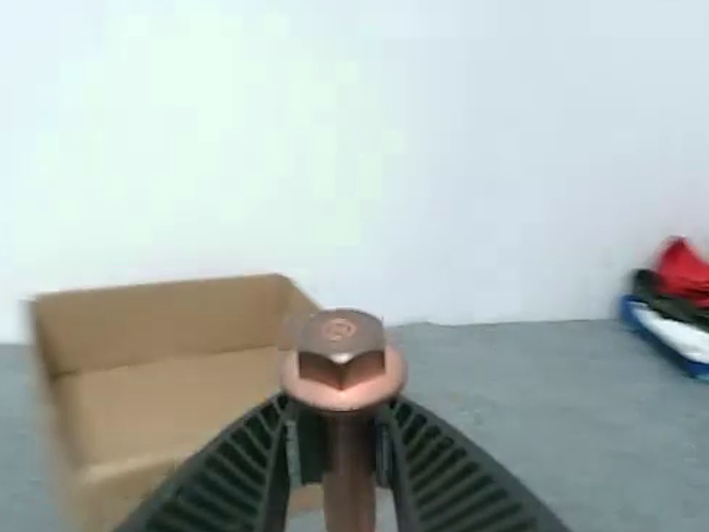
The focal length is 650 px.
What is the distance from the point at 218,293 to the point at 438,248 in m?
0.224

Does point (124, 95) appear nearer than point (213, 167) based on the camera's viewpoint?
Yes

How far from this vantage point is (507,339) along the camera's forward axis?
650 mm

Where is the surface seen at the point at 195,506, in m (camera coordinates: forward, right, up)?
(0.094, -0.023, -0.035)

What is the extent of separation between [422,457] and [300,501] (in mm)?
288

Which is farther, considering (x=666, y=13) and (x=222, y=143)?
(x=666, y=13)

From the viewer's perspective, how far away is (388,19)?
0.513 m

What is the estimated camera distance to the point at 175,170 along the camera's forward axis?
497mm

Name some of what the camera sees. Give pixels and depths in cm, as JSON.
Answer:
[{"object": "bolt", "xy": [340, 364], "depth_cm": 11.4}]

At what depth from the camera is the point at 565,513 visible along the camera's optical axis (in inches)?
16.64

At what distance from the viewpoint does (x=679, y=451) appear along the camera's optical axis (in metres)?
0.517

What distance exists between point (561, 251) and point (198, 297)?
1.275ft

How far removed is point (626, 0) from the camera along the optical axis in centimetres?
58.4

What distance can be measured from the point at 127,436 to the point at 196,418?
0.152 feet

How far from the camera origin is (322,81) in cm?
51.2

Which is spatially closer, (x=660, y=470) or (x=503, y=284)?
(x=660, y=470)

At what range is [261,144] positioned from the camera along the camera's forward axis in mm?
514

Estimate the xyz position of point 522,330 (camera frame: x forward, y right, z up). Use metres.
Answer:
(0.674, 0.176, -0.068)
